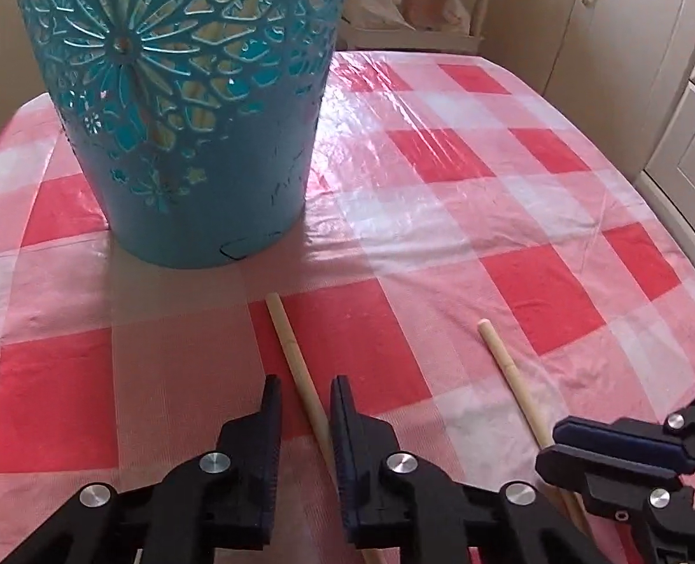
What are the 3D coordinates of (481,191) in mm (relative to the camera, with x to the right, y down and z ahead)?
(79, -53, 217)

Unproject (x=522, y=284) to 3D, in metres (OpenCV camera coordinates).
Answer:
(0.085, 0.001, 0.177)

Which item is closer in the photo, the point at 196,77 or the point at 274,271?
the point at 196,77

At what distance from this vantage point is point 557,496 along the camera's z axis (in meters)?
0.116

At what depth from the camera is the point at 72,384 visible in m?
0.113

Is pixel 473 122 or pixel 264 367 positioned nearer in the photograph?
pixel 264 367

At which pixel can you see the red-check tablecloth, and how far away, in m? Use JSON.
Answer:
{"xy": [49, 385], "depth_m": 0.110}

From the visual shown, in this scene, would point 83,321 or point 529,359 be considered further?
point 529,359

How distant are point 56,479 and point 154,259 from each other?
98 mm

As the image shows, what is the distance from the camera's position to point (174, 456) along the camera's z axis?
0.107 meters

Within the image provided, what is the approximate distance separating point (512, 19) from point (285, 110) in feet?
3.405

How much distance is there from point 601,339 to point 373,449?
5.58 inches

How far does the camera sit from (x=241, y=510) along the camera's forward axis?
0.067 metres

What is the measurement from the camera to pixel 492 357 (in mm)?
150

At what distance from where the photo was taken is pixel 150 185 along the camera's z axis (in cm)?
11.6

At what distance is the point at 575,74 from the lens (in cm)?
68.5

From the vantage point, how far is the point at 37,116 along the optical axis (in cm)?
21.9

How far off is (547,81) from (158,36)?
0.979m
